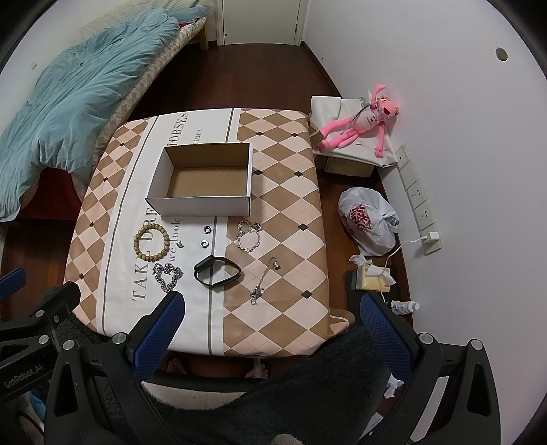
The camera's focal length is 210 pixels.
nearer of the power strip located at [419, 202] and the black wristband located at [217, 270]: The black wristband
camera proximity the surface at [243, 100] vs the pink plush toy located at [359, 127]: The pink plush toy located at [359, 127]
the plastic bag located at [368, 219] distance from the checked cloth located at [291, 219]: 17.2 inches
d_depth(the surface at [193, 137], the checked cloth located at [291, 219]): 2.5 inches
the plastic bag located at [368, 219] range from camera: 27.4 inches
